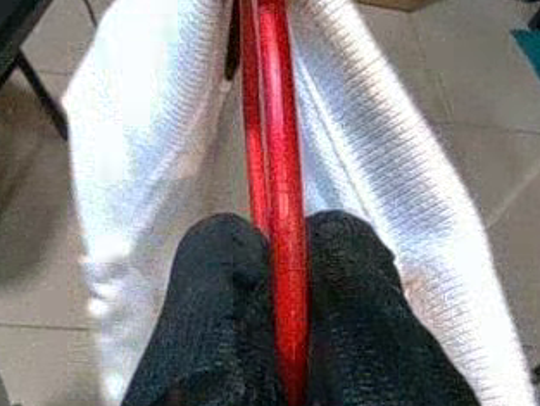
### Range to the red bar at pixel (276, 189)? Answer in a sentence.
Looking through the camera, the red bar at pixel (276, 189) is about 8.1 cm away.

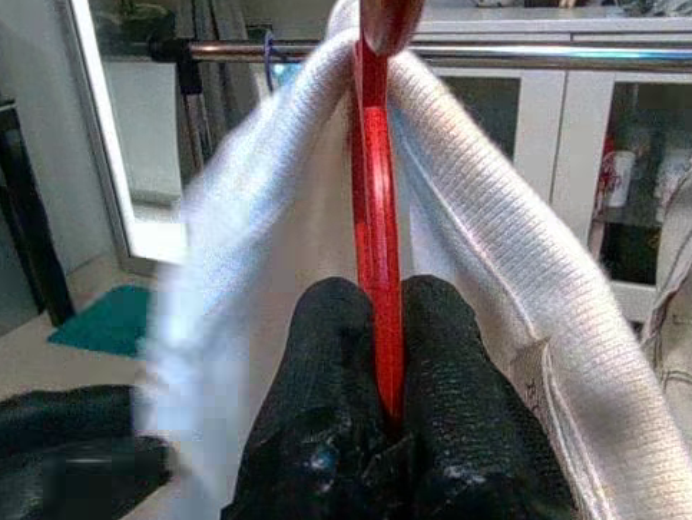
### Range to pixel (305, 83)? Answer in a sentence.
Looking through the camera, pixel (305, 83) is about 10.7 cm away.

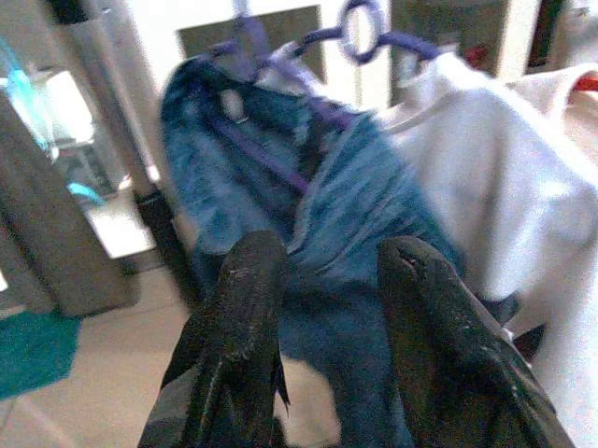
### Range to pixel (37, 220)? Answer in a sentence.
Looking through the camera, pixel (37, 220) is about 91.9 cm away.

